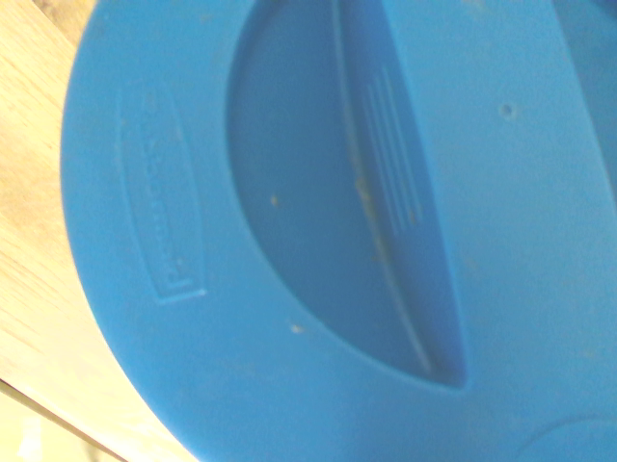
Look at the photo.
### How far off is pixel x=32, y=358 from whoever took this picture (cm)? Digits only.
40.9

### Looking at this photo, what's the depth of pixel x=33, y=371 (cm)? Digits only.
41.5

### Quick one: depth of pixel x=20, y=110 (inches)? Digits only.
12.8

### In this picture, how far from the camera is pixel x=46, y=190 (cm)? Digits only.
34.9

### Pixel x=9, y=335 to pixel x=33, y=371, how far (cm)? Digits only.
3.6

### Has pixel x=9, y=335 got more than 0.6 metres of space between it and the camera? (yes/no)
No

